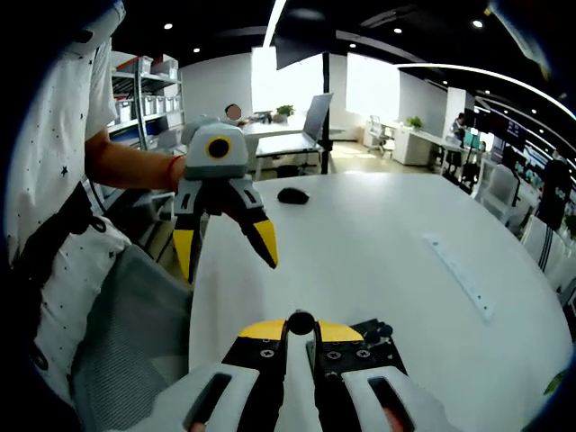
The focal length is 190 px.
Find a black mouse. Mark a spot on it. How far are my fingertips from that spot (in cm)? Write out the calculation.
Where the fingertips would meet: pixel (302, 317), depth ~ 12.5 cm
Black mouse: pixel (291, 195), depth ~ 58.1 cm
Forward = object depth - fingertip depth = 58.1 - 12.5 = 45.6 cm
Right of the fingertips ~ -2.2 cm
Down from the fingertips ~ -16.8 cm
Distance = sqrt(forward**2 + right**2 + down**2) = sqrt(45.6**2 + (-2.2)**2 + (-16.8)**2) = 48.6 cm
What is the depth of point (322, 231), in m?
0.477
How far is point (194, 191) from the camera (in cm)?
18.8
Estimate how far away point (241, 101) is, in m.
3.213
